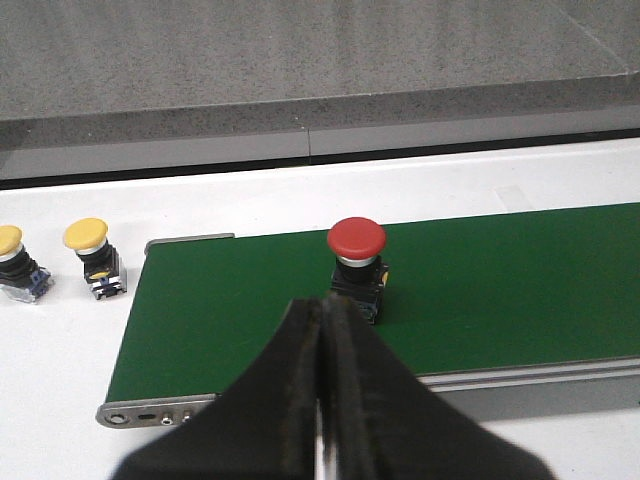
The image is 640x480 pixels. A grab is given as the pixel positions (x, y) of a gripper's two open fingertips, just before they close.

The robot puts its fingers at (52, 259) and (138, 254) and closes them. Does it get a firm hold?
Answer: Yes

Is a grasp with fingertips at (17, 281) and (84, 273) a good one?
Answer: No

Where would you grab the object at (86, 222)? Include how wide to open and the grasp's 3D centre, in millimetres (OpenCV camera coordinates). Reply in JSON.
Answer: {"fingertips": [[64, 269], [128, 241]], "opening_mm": 59, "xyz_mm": [-208, 35, 459]}

